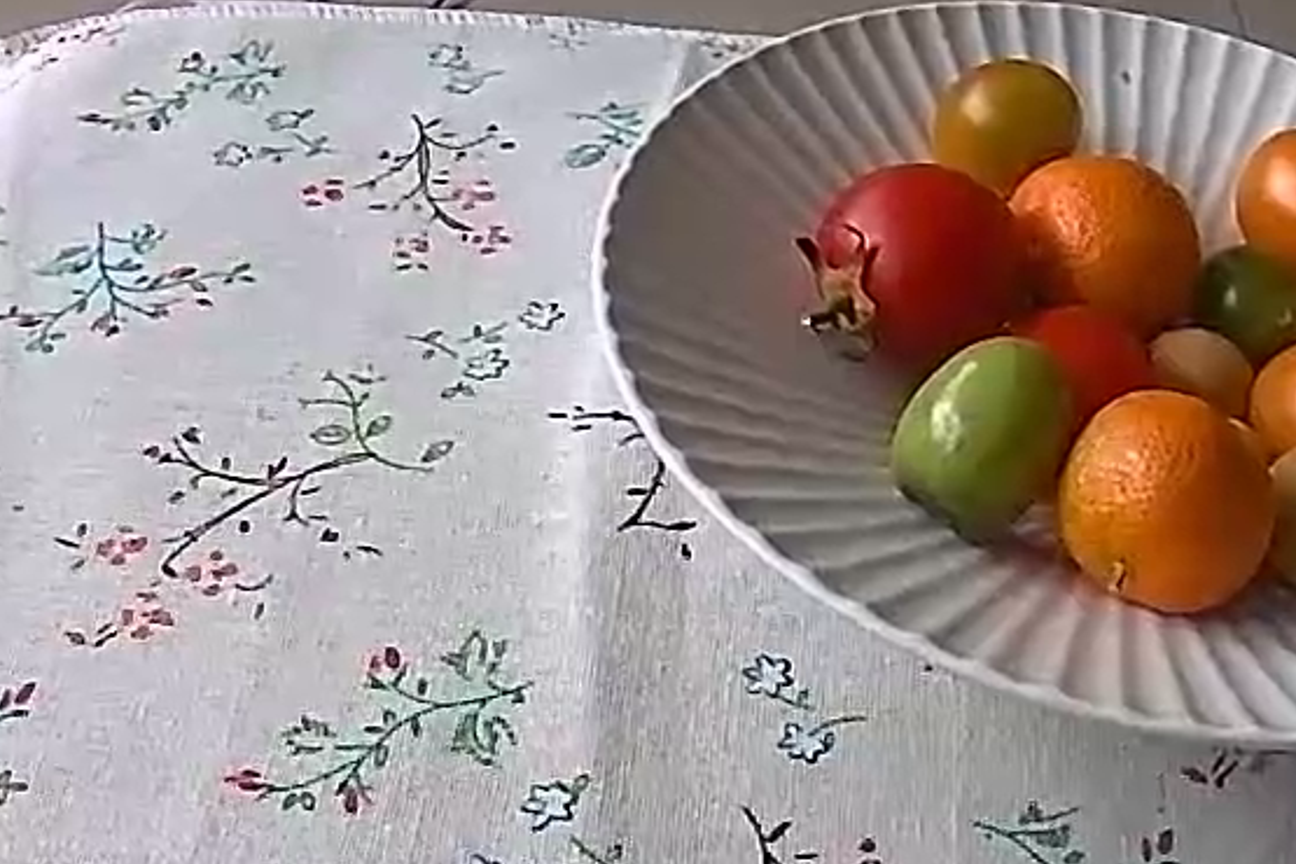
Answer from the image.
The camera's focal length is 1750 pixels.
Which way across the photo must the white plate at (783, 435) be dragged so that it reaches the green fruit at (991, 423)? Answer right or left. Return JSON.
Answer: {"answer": "right"}
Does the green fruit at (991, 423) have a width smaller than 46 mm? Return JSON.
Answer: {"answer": true}
